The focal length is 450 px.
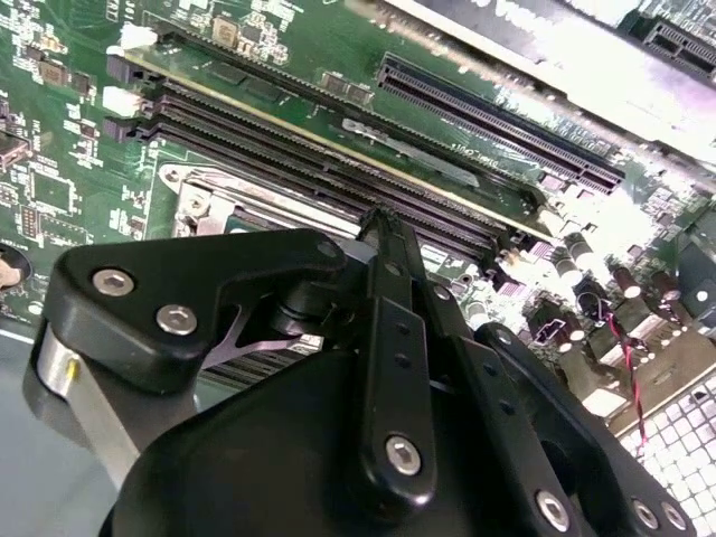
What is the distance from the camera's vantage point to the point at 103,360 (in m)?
0.069

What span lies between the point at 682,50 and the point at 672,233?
0.073 m

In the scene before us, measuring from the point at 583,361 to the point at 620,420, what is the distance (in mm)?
28

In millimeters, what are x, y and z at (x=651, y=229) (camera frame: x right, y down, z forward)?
(115, -14, 171)

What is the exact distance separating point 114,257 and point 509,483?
0.074 m

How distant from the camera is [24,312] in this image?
0.736ft

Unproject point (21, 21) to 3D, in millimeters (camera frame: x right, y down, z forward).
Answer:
(-109, -79, 143)

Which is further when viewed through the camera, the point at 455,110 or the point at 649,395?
the point at 649,395

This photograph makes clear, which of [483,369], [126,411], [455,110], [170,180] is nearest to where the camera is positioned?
[126,411]

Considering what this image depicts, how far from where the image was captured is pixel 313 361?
3.22 inches

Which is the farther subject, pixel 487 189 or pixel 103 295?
pixel 487 189

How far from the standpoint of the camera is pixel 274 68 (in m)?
0.146

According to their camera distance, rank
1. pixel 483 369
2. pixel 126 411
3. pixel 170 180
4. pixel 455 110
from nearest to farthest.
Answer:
1. pixel 126 411
2. pixel 483 369
3. pixel 455 110
4. pixel 170 180

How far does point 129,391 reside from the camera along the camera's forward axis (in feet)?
0.226

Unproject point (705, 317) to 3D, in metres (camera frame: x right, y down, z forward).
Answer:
(0.132, 0.020, 0.165)

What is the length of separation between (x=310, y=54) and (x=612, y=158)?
0.111 metres

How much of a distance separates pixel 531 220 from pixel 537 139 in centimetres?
2.7

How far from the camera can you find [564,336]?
19.5 cm

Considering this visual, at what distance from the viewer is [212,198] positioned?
170mm

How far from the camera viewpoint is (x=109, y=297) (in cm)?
6.9

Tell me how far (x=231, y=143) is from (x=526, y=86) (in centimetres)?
11.4

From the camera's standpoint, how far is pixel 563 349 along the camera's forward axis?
0.643ft
